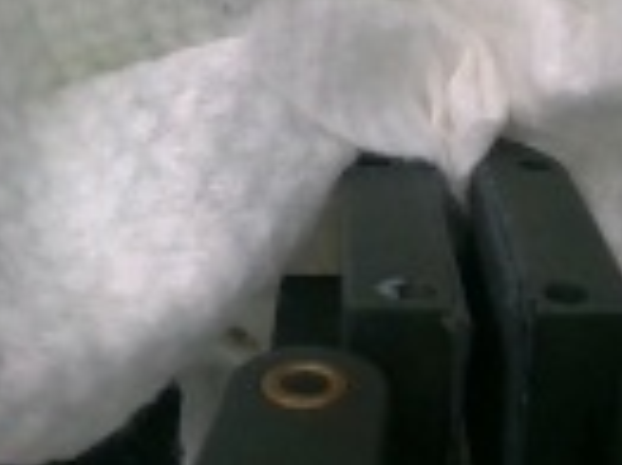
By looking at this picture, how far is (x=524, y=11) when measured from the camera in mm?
119

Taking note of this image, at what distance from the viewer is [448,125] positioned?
0.118 m

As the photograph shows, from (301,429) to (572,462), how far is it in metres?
0.023

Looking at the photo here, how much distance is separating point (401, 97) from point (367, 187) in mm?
21

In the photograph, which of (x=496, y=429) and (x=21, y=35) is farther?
(x=21, y=35)

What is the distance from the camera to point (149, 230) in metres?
0.107

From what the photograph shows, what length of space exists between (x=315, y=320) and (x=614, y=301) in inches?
1.02

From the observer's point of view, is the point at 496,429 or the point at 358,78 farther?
the point at 358,78

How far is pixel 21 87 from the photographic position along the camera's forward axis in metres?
0.113

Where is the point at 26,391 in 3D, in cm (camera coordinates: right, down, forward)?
(-2.6, 1.5, 9.8)

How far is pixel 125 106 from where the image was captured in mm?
117

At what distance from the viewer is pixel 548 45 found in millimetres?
114

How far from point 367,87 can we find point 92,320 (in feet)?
0.133

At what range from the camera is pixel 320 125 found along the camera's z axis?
0.114m

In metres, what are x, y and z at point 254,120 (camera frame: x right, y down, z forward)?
(-0.006, -0.013, 0.114)

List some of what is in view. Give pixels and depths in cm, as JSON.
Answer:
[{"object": "white wipe", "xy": [49, 21], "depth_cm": 11.4}]

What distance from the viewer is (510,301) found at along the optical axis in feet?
0.261
